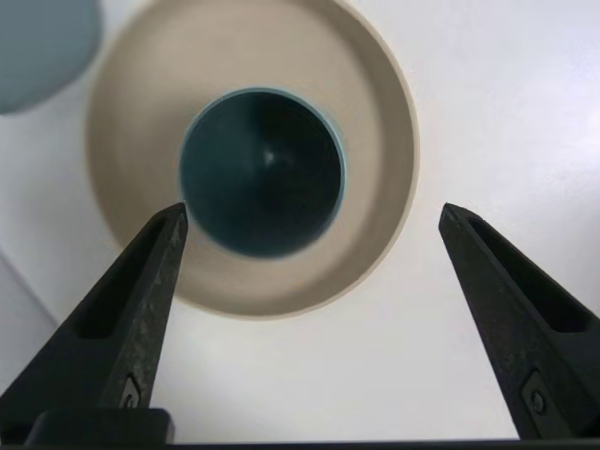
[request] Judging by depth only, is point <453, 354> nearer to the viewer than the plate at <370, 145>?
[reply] No.
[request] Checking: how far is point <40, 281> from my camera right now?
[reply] 33.2cm.
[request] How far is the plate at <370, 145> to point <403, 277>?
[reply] 9.4cm.
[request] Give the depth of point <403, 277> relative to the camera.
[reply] 28.2cm.
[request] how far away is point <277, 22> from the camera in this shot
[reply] 23.8cm.
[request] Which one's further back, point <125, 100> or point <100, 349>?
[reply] Point <125, 100>.
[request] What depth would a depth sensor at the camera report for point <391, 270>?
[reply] 28.1cm.
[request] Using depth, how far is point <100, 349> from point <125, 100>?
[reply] 23.5cm.
